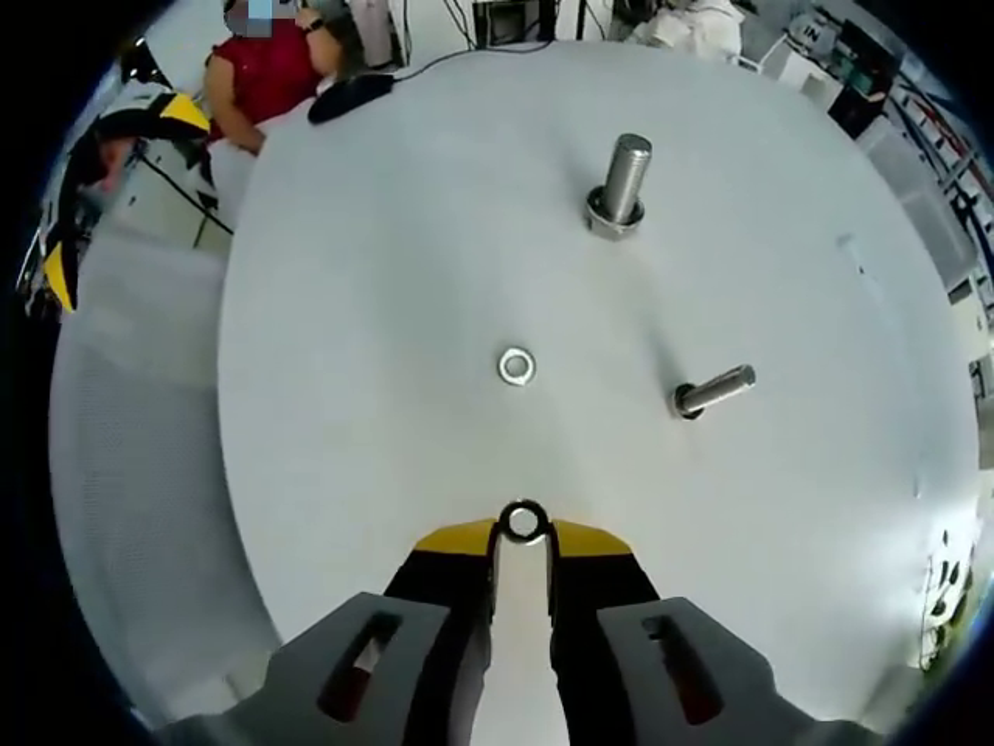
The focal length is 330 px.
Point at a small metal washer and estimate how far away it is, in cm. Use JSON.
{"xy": [513, 353], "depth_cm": 17.2}
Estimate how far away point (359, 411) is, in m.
0.170
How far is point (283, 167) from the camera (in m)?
0.241
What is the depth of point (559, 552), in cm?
8.2
